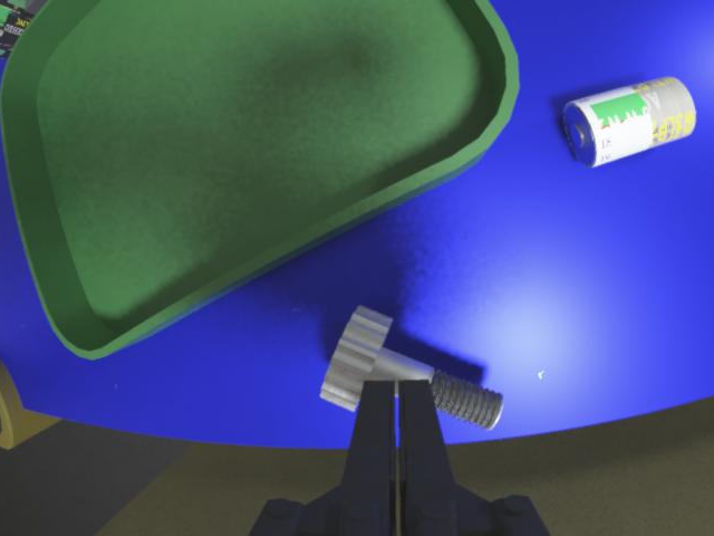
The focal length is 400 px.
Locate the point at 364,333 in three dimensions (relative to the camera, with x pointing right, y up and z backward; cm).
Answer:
(0.2, -2.2, -13.2)

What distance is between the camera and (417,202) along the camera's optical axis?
15.4cm

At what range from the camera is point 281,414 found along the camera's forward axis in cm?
17.9

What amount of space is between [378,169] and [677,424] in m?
0.771

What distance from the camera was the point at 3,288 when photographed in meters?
0.222

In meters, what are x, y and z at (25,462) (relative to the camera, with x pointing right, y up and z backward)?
(-1.794, -1.018, -1.413)

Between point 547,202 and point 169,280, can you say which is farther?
point 169,280

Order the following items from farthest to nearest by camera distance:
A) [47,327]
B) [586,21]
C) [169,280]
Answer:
1. [47,327]
2. [169,280]
3. [586,21]

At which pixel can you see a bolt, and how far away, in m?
(396, 367), 0.138 m

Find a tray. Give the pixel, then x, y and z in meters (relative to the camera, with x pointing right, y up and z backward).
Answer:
(229, 140), at (-0.057, 0.056, -0.164)

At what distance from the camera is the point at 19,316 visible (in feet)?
0.721

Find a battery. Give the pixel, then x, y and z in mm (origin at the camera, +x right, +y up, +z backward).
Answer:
[628, 120], at (94, 52, -109)

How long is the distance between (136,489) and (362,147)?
1.614 m

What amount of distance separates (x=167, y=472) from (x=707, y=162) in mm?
906

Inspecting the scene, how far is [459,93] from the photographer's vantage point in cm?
14.2

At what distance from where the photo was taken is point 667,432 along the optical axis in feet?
1.698

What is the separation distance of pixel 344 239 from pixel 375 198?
41 millimetres

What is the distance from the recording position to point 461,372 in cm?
15.9

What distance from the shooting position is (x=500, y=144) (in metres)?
0.144

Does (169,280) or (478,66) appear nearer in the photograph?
(478,66)
